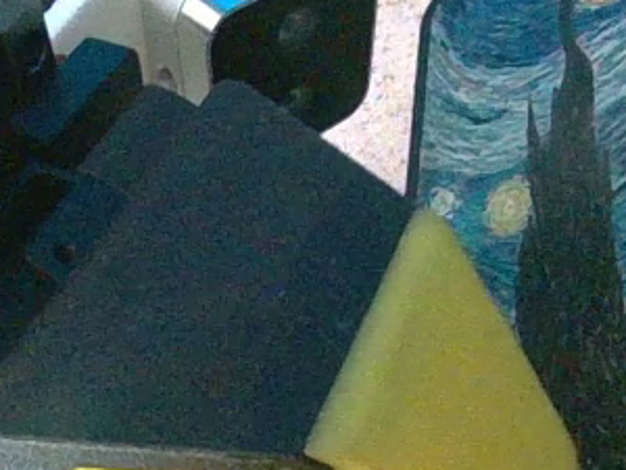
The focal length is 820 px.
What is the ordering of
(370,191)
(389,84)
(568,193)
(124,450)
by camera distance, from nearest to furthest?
(124,450), (370,191), (568,193), (389,84)

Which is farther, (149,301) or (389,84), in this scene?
(389,84)

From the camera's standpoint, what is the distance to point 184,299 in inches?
3.46

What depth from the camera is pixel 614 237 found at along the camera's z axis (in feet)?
0.629

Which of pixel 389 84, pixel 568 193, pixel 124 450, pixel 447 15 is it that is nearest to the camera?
pixel 124 450

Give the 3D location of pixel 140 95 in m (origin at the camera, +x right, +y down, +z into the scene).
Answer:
(-0.025, -0.020, 0.116)

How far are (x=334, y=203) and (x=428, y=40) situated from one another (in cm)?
16.8

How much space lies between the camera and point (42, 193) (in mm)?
109

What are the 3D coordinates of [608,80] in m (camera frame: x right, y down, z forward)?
(0.071, -0.037, 0.206)

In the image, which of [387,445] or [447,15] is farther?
[447,15]

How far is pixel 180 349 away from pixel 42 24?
0.190 ft

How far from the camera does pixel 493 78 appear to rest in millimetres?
231

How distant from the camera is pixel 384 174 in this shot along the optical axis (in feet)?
1.205

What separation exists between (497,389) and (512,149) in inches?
5.20

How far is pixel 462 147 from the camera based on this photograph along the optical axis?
230 millimetres

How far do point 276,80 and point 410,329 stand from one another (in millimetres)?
85

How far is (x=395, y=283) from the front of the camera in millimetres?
90

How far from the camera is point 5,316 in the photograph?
10.0cm

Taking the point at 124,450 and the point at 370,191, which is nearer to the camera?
the point at 124,450

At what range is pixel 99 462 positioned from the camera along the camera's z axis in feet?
0.262

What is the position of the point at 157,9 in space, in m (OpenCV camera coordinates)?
(-0.029, -0.041, 0.149)
